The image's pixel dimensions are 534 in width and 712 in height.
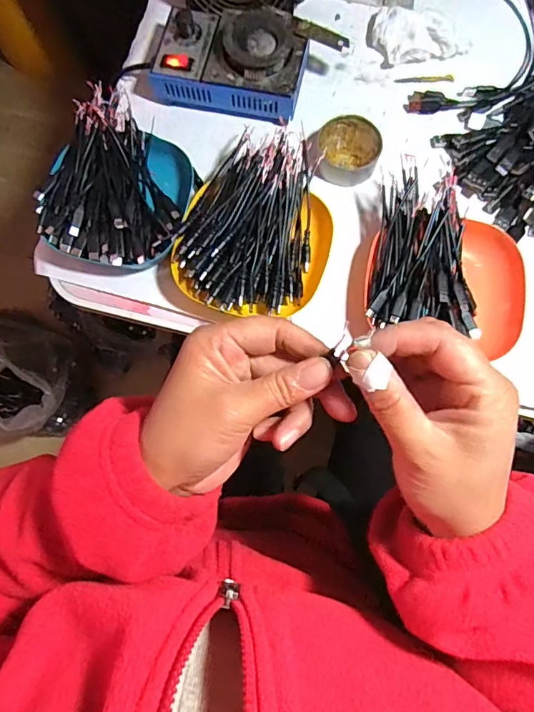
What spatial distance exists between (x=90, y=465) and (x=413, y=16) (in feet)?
1.838

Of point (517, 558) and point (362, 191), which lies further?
point (362, 191)

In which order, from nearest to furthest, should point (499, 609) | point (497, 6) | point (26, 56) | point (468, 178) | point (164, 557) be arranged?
1. point (499, 609)
2. point (164, 557)
3. point (468, 178)
4. point (497, 6)
5. point (26, 56)

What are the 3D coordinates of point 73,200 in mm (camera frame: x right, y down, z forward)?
(-181, -146, 449)

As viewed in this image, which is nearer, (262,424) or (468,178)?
(262,424)

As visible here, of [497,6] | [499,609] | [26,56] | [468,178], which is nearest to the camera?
[499,609]

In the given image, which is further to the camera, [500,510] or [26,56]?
[26,56]

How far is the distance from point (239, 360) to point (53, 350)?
70.6 cm

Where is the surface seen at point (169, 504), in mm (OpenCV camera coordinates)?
(-52, 79, 257)

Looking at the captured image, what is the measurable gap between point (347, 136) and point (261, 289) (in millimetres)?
190

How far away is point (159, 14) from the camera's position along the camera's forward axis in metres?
0.551

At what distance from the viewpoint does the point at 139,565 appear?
26.0 centimetres

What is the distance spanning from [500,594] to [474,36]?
56.5 cm

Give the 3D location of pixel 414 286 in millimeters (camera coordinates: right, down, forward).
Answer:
(131, -62, 428)

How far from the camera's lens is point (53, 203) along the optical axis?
1.476 feet

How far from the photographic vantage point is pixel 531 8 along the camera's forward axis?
53.4cm

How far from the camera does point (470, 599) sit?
236mm

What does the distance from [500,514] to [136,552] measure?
19.2 cm

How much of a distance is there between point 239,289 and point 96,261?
5.43 inches

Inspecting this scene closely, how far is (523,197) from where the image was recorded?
0.465 metres

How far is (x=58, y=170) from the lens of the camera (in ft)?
1.540

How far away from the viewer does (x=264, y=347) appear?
26.7cm

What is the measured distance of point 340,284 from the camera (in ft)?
1.528
